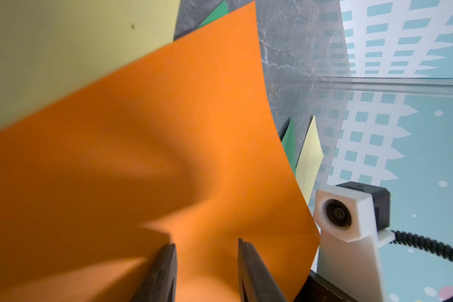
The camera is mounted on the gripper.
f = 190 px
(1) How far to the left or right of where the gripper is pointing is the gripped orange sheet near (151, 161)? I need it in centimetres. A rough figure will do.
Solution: 2 centimetres to the left.
